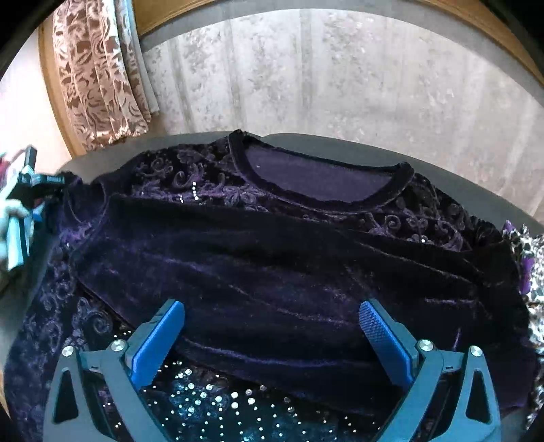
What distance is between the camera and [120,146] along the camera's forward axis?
38.5cm

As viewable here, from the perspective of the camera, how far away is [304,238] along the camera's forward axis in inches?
5.02

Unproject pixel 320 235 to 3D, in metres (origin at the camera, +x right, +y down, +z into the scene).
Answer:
(0.030, -0.001, 0.127)

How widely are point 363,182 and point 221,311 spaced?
0.520ft

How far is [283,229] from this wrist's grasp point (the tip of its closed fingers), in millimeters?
41

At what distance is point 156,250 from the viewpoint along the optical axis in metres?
0.135

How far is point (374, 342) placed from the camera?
83mm

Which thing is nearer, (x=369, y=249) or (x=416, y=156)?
(x=369, y=249)

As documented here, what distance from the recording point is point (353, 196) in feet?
0.539

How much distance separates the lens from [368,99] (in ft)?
1.042

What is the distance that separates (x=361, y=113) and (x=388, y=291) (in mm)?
391

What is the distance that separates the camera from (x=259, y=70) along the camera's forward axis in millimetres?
348

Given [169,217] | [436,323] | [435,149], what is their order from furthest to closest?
1. [435,149]
2. [169,217]
3. [436,323]

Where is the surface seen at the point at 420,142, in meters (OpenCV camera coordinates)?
(0.317, -0.201, 0.328)

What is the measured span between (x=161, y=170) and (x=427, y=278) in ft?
0.852

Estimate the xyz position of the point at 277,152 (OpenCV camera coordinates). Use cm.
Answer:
(0.6, -9.0, 20.9)

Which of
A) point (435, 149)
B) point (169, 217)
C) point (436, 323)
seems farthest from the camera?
point (435, 149)

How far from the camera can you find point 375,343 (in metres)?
0.082

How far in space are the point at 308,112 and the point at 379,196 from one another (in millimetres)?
333

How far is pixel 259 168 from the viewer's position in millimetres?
194

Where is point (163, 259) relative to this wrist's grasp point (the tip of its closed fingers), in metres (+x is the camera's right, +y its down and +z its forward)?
(-0.077, -0.020, 0.001)

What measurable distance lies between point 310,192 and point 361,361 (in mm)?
132

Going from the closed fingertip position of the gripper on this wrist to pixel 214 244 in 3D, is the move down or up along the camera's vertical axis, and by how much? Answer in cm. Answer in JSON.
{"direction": "up", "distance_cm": 3.2}

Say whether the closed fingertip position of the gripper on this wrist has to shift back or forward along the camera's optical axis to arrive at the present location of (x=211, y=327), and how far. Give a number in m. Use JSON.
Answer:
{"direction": "back", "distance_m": 0.028}

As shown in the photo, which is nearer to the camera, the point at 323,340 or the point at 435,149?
the point at 323,340

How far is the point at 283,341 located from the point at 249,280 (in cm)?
4.0

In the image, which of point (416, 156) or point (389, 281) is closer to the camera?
point (389, 281)
